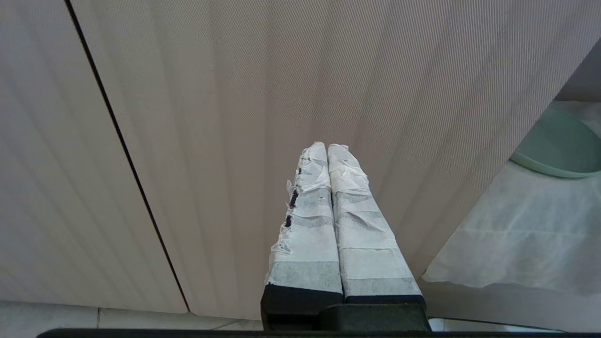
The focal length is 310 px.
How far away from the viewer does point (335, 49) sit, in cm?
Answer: Somewhere near 24.3 centimeters.
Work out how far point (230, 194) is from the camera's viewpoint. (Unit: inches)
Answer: I'd estimate 13.8 inches.
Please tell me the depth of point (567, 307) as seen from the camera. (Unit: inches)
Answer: Estimated at 21.0 inches.
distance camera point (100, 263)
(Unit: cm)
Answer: The camera is 45.7 centimeters from point (100, 263).
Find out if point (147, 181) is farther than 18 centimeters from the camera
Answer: yes
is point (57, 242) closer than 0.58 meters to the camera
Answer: yes
